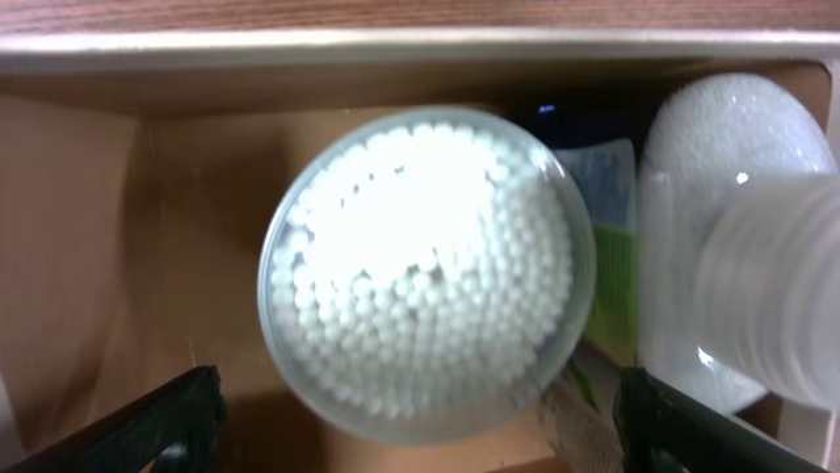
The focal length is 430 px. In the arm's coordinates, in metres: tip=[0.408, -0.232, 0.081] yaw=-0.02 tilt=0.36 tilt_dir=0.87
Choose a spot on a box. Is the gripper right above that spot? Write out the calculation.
Box: at (167, 125)
Where the gripper would land: (412, 377)
Gap right in the image ≈ -0.071 m
Gap up in the image ≈ 0.062 m
Image right, in the arm's axes = (cos(yaw), sin(yaw)) = (cos(-0.02), sin(-0.02)) = (1.000, -0.020)
Image up, in the arm's axes = (-sin(yaw), cos(yaw)) = (0.020, 1.000)
Move = gap right × image right + gap up × image up = -0.071 × (1.000, -0.020) + 0.062 × (0.020, 1.000) = (-0.070, 0.063) m
Goal = tip + move = (0.408, -0.232) + (-0.070, 0.063) = (0.338, -0.169) m
Distance to move = √((-0.070)² + 0.063²) = 0.094 m
Lined up (within 0.02 m)? 0.094 ≥ 0.02, so no
